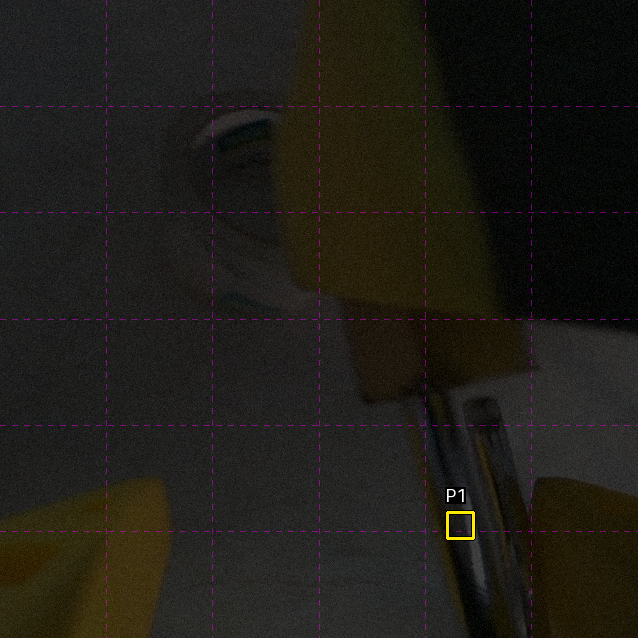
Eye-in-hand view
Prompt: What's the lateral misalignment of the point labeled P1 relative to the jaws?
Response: 1.6 cm to the right or so.

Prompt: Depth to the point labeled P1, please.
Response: Maybe 8.1 cm.

